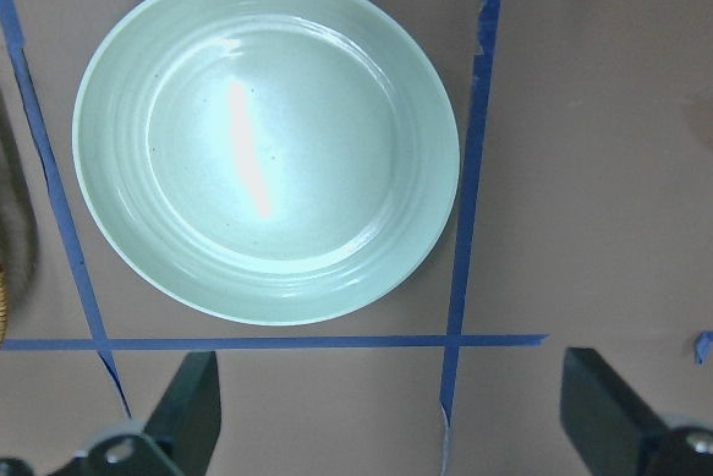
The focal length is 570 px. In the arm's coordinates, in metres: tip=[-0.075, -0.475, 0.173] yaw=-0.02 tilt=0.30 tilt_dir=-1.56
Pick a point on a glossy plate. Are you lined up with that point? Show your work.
Glossy plate: pixel (267, 141)
Where the gripper would land: (371, 144)
Offset right in the image ≈ -0.056 m
Offset up in the image ≈ 0.003 m
Image right, in the arm's axes = (cos(yaw), sin(yaw)) = (cos(-0.02), sin(-0.02)) = (1.000, -0.020)
Image up, in the arm's axes = (-sin(yaw), cos(yaw)) = (0.020, 1.000)
Move = offset right × image right + offset up × image up = -0.056 × (1.000, -0.020) + 0.003 × (0.020, 1.000) = (-0.056, 0.004) m
New position = tip + move = (-0.075, -0.475) + (-0.056, 0.004) = (-0.131, -0.471) m
Length of the move = √((-0.056)² + 0.004²) = 0.056 m
Lined up (within 0.02 m)? 0.056 ≥ 0.02, so no
